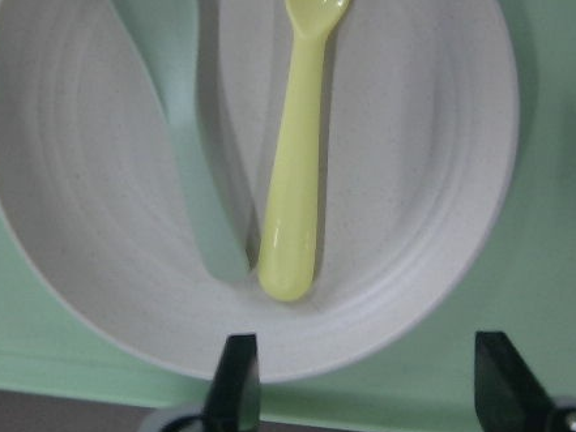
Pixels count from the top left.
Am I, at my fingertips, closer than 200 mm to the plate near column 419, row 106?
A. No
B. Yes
B. Yes
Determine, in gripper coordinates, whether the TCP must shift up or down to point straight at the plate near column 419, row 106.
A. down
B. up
B. up
